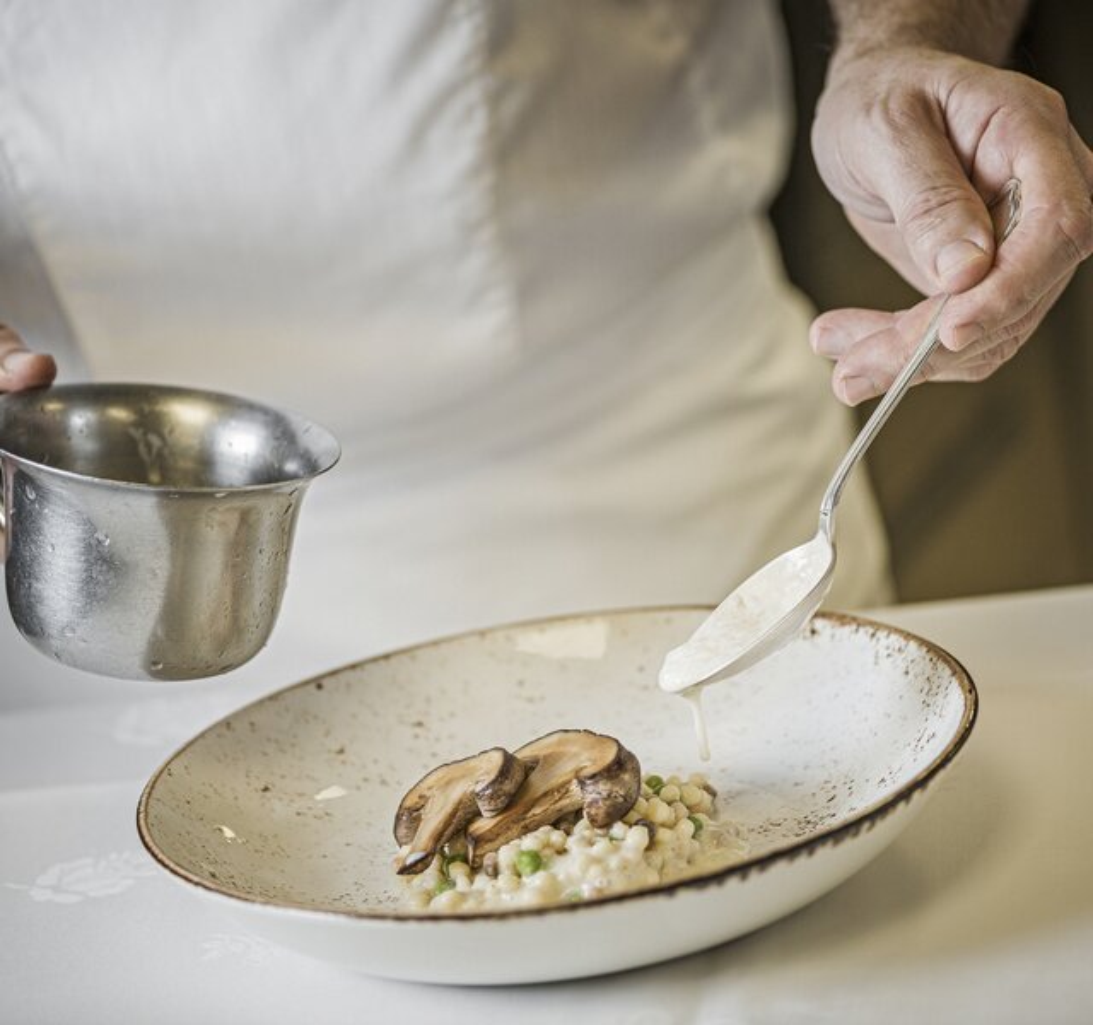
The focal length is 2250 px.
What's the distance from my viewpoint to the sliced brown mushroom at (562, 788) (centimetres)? About 62.9 centimetres.
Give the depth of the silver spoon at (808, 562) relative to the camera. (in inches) Somewhere near 27.1 inches.
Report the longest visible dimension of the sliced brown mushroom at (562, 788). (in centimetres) My estimate is 5.2 centimetres.
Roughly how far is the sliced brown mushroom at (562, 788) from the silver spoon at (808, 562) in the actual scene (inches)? It's about 4.5 inches.
